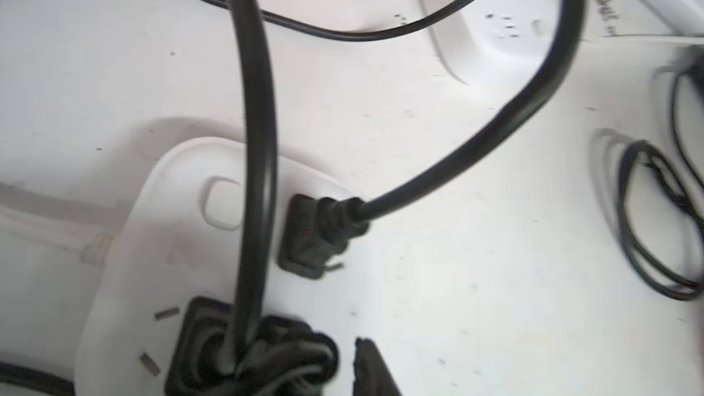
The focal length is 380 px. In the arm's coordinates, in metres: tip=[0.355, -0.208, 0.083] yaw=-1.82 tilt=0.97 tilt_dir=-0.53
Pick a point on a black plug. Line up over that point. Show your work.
Black plug: pixel (320, 224)
Where the gripper would land: (312, 357)
Offset right in the picture ≈ 0.009 m
Offset up in the picture ≈ 0.035 m
Picture right, in the arm's axes = (cos(yaw), sin(yaw)) = (cos(-1.82), sin(-1.82)) = (-0.247, -0.969)
Picture up, in the arm's axes = (-sin(yaw), cos(yaw)) = (0.969, -0.247)
Move = offset right × picture right + offset up × picture up = 0.009 × (-0.247, -0.969) + 0.035 × (0.969, -0.247) = (0.032, -0.017) m
Goal = tip + move = (0.355, -0.208) + (0.032, -0.017) = (0.387, -0.225) m
Distance to move = √(0.032² + (-0.017)²) = 0.036 m
Lined up before the move (within 0.02 m)? 0.036 ≥ 0.02, so no
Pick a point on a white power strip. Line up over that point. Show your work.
White power strip: pixel (492, 41)
Where the gripper would land: (312, 357)
Offset right in the picture ≈ 0.129 m
Offset up in the picture ≈ 0.156 m
Picture right, in the arm's axes = (cos(yaw), sin(yaw)) = (cos(-1.82), sin(-1.82)) = (-0.247, -0.969)
Picture up, in the arm's axes = (-sin(yaw), cos(yaw)) = (0.969, -0.247)
Move = offset right × picture right + offset up × picture up = 0.129 × (-0.247, -0.969) + 0.156 × (0.969, -0.247) = (0.119, -0.164) m
Goal = tip + move = (0.355, -0.208) + (0.119, -0.164) = (0.474, -0.372) m
Distance to move = √(0.119² + (-0.164)²) = 0.203 m
Lined up before the move (within 0.02 m)? 0.203 ≥ 0.02, so no
